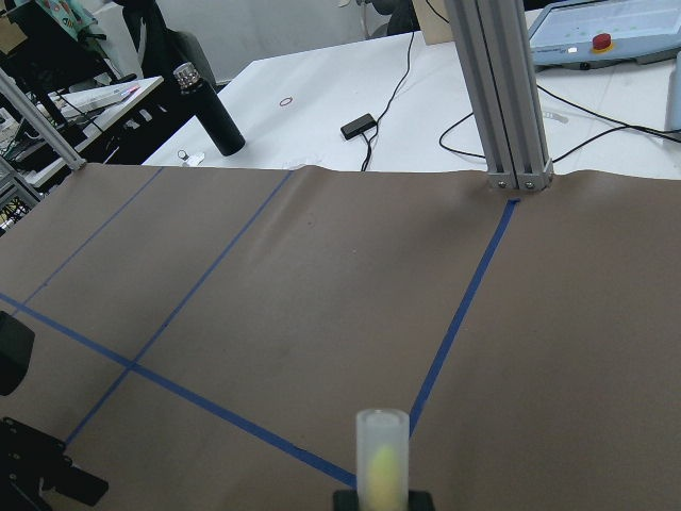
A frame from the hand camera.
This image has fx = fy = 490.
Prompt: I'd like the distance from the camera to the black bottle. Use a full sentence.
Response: From the lens, the black bottle is about 113.8 centimeters away.

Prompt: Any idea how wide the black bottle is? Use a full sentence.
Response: For the black bottle, the width is 6.6 centimeters.

